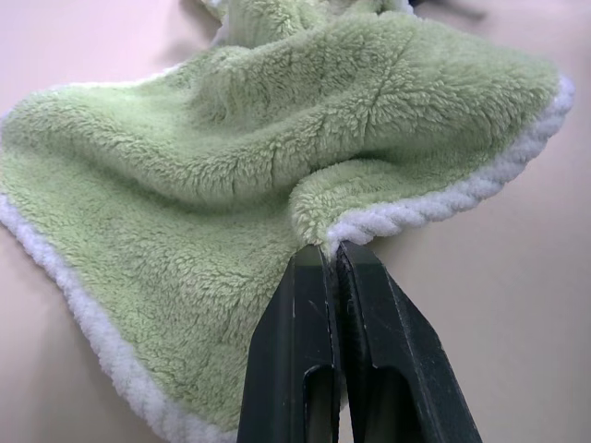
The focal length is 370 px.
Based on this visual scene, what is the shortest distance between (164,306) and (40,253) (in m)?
0.06

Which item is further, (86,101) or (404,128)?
(86,101)

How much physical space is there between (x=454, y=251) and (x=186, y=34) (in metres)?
0.22

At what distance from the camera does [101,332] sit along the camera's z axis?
0.11 m

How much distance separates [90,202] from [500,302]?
15.4cm

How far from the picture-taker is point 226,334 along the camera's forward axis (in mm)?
95

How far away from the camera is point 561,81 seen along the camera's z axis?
9.0 cm

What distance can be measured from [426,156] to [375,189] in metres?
0.02

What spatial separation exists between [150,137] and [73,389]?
0.09 meters

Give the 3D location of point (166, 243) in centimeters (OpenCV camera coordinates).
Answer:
(-4.1, 0.7, 11.7)

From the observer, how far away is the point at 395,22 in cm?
10.2

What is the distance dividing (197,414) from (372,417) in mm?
47

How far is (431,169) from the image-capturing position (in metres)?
0.10

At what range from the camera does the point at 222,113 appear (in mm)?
134

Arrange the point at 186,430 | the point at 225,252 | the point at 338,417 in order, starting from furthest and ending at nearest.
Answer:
1. the point at 225,252
2. the point at 186,430
3. the point at 338,417

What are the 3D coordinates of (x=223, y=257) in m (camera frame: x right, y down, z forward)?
(-0.021, 0.011, 0.108)

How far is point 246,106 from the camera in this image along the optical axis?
0.12 meters

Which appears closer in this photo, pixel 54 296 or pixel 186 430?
pixel 186 430

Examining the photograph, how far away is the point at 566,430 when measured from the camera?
4.13 inches

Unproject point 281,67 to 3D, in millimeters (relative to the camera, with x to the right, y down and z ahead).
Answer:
(-4, -48, 112)

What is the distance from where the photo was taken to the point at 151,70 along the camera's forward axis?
0.22 metres

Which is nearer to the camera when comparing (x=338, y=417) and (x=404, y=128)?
(x=338, y=417)

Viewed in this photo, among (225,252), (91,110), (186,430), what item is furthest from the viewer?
(91,110)
